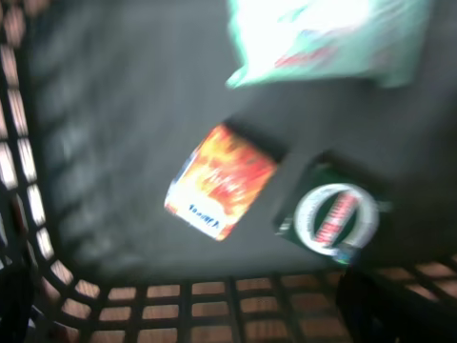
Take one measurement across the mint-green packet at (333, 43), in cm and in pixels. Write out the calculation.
Real size ≈ 13.9 cm
Edge pixels: (235, 43), (421, 43)
Size in the image = 421 − 235 = 186 px
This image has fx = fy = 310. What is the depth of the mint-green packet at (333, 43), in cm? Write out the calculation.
Distance from the camera = focal length × real size ÷ size in the image = 310 × 13.9 ÷ 186 = 23.2 cm
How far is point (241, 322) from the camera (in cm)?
21.3
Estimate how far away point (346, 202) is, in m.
0.23
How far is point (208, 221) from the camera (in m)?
0.23
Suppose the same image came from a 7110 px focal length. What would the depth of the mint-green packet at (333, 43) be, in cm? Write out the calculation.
Distance from the camera = focal length × real size ÷ size in the image = 7110 × 13.9 ÷ 186 = 531.3 cm
